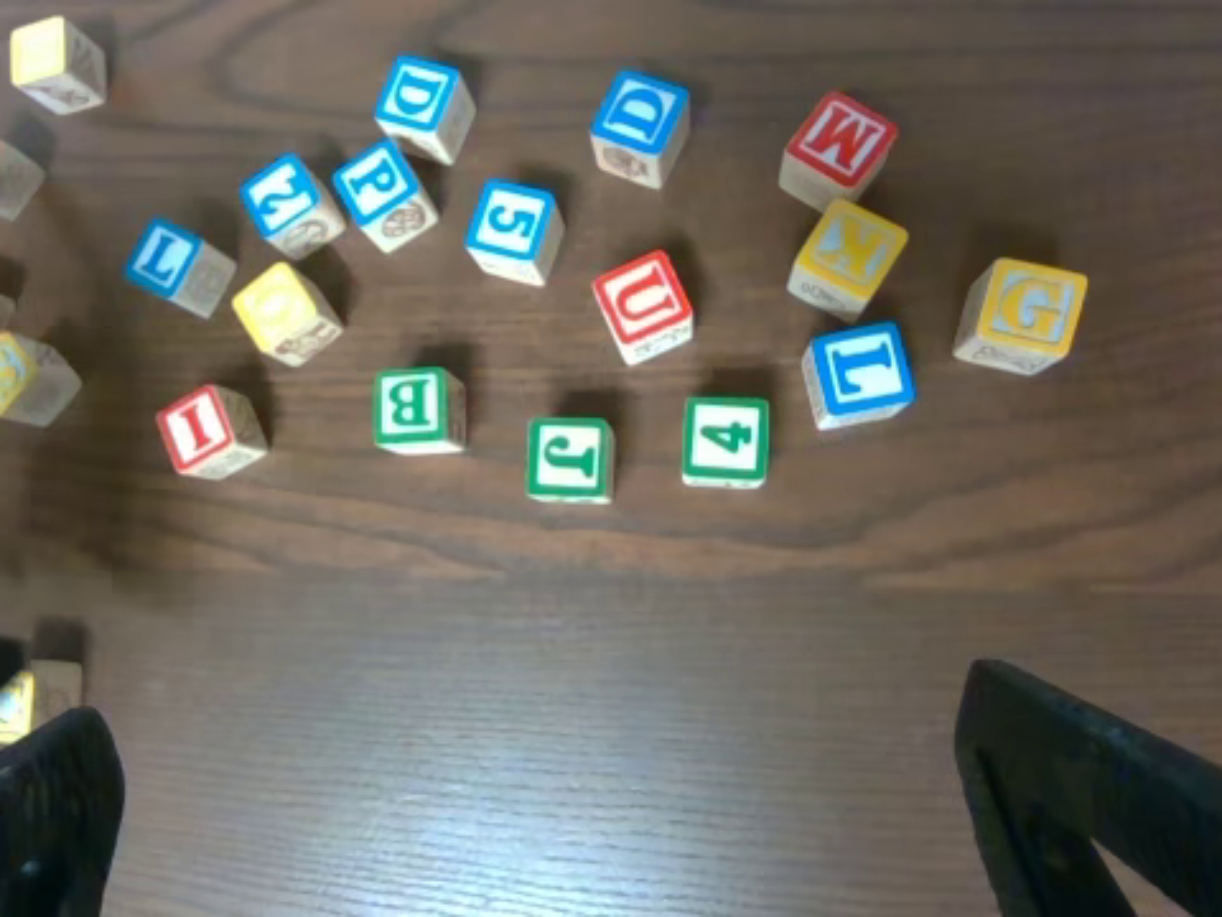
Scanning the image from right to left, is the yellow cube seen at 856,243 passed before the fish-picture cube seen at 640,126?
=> Yes.
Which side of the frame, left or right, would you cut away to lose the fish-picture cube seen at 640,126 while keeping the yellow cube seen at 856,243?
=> Left.
